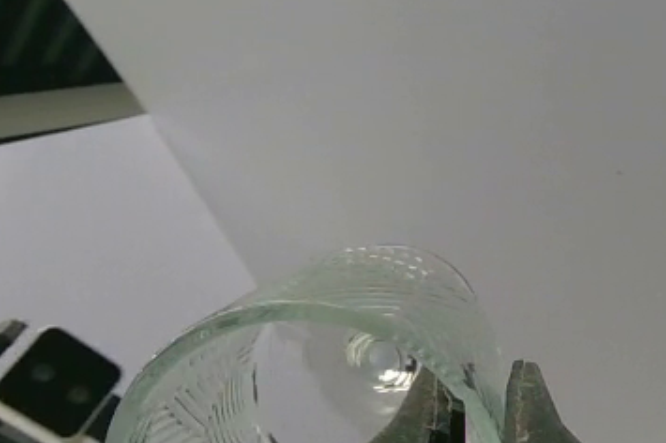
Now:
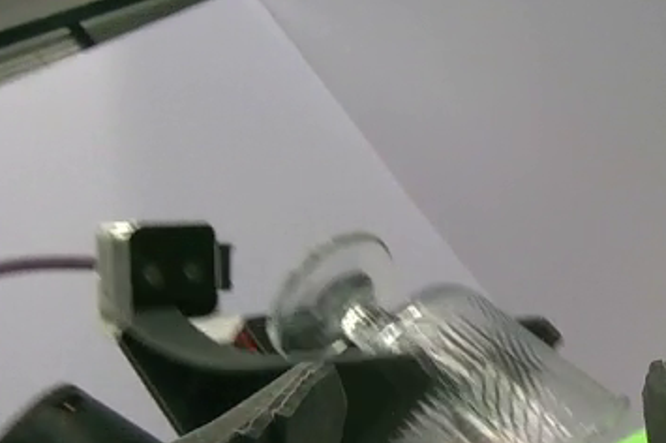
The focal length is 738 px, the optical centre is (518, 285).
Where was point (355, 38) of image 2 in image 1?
[249, 173]
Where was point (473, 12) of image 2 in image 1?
[367, 152]
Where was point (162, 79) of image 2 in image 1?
[33, 193]
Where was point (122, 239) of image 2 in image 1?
moved
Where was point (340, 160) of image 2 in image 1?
[219, 295]
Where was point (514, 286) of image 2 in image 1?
hidden
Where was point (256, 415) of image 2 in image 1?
on the gripper
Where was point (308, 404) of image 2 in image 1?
on the gripper
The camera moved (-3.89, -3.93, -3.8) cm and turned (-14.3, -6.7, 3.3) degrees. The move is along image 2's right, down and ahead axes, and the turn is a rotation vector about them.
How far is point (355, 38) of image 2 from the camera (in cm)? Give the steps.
Same point in image 1: (249, 173)
Lens distortion: small
With the camera's turn undone = (249, 173) rotated by (14.3, 6.7, -3.3) degrees = (317, -5)
Parallax in y = -5 − 38 = -43 px
Pixels from centre = -5 − 285 = -290 px
Depth = (focal length × move down − pixels from centre × move ahead) / parallax = (738 × (-3.93) − (-290) × (-3.8)) / (-43) = (-2900.34 − 1102) / (-43) = -4002.34 / (-43) = 93.1 cm
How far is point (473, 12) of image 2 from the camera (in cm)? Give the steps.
Same point in image 1: (367, 152)
Lens distortion: small
With the camera's turn undone = (367, 152) rotated by (14.3, 6.7, -3.3) degrees = (434, -40)
Parallax in y = -40 − 12 = -52 px
Pixels from centre = -40 − 285 = -325 px
Depth = (focal length × move down − pixels from centre × move ahead) / parallax = (738 × (-3.93) − (-325) × (-3.8)) / (-52) = (-2900.34 − 1235) / (-52) = -4135.34 / (-52) = 79.5 cm
